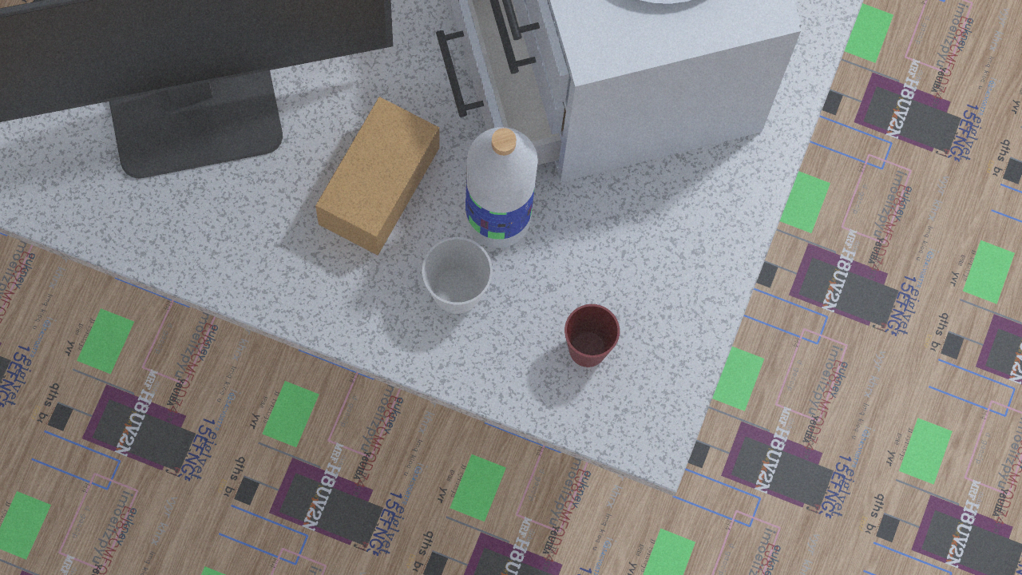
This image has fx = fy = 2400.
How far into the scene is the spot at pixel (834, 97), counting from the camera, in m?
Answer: approx. 4.18 m
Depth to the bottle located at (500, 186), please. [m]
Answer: approx. 2.97 m
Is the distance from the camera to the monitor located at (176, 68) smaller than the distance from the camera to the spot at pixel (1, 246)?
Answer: yes
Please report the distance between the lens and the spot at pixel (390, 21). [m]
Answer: approx. 3.09 m
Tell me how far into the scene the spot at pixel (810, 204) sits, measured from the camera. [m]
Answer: approx. 4.13 m
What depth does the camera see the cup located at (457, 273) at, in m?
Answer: approx. 3.19 m
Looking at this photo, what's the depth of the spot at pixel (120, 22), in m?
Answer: approx. 2.91 m
